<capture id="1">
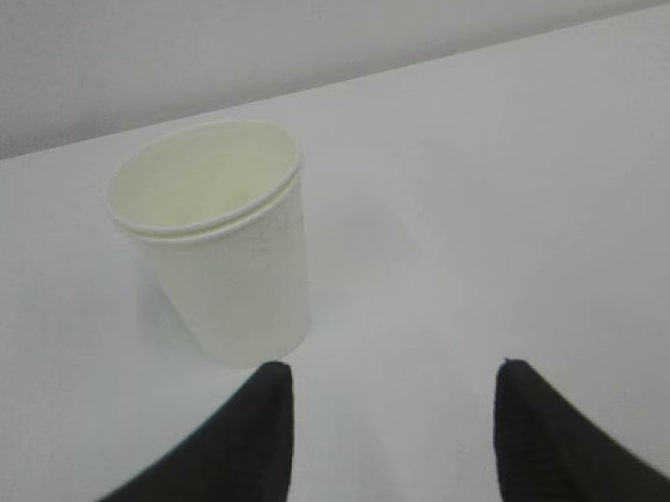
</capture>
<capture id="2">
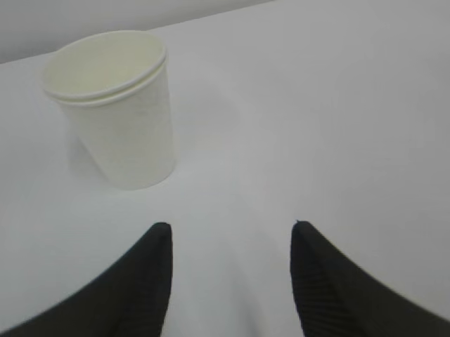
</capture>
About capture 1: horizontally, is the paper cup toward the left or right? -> left
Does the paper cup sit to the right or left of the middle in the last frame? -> left
